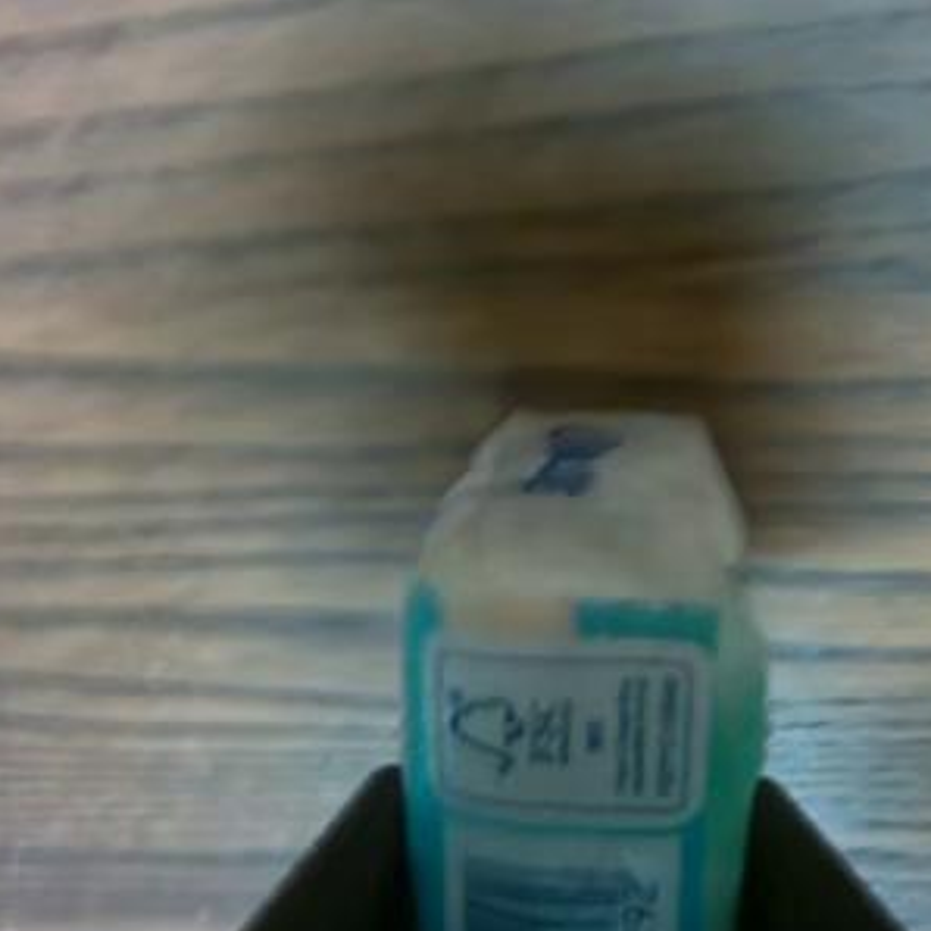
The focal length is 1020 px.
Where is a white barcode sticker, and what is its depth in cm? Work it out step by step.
Position in the image: (567, 901)
Endpoints: (454, 924), (676, 924)
Size in pixels = 676 - 454 = 222 px
Actual size ≈ 1.6 cm
Depth = focal length · actual size / size in pixels = 1020 · 1.6 / 222 = 7.4 cm
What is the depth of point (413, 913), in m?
0.08
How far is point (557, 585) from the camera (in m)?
0.07
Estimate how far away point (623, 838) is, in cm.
7.0
